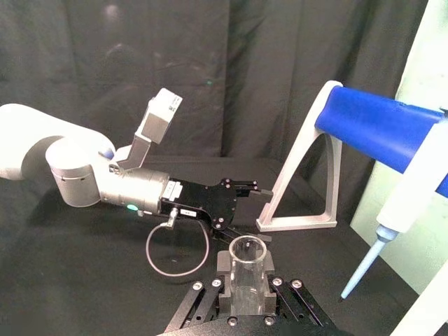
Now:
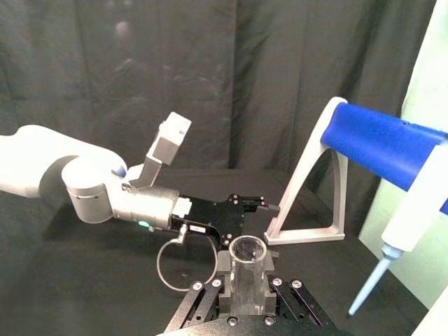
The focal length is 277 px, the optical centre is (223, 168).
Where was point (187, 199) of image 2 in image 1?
[178, 182]
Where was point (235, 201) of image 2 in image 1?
[227, 185]
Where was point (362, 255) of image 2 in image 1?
[354, 243]
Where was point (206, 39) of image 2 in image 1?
[199, 22]
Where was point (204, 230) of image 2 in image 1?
[194, 214]
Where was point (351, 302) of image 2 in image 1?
[343, 287]
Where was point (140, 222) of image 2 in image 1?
[129, 206]
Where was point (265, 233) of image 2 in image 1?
[257, 219]
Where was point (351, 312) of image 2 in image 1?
[343, 296]
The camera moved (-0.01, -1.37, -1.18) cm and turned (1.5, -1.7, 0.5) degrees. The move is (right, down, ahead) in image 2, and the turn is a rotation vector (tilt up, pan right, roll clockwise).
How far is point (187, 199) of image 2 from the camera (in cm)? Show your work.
In image 1: (178, 182)
Lens distortion: small
Without the rotation = (178, 182) rotated by (-1.5, 1.7, -0.5) degrees = (186, 190)
Disparity in y = 190 - 199 = -9 px, too small to triangulate
Depth ≈ 39.9 cm
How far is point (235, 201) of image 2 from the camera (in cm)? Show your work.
In image 1: (227, 185)
Lens distortion: small
Without the rotation = (227, 185) rotated by (-1.5, 1.7, -0.5) degrees = (235, 192)
Disparity in y = 192 - 201 = -9 px, too small to triangulate
Depth ≈ 40.8 cm
